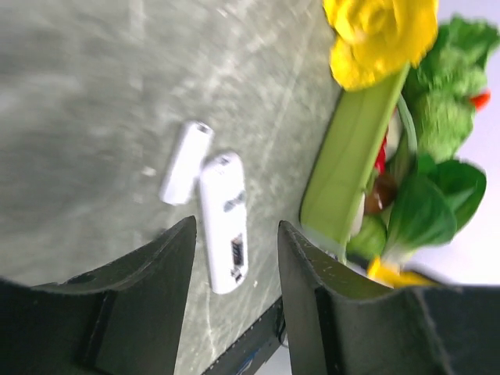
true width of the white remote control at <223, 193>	3.9 cm
